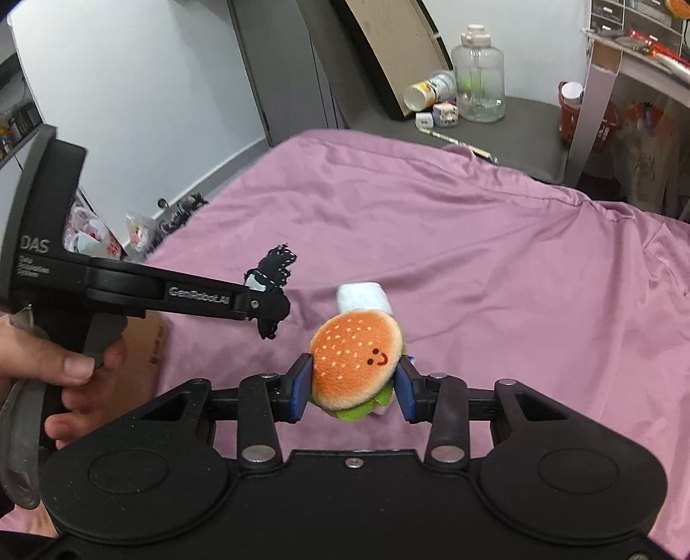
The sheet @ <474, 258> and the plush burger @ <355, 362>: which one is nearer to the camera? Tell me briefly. The plush burger.
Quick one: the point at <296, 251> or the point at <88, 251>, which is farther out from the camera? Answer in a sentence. The point at <88, 251> lies farther out.
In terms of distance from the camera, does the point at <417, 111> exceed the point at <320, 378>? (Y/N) Y
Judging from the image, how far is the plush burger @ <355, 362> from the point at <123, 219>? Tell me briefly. Around 55.3 in, point to point.
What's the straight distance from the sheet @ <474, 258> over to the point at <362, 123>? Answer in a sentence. It comes to 18.0 in.
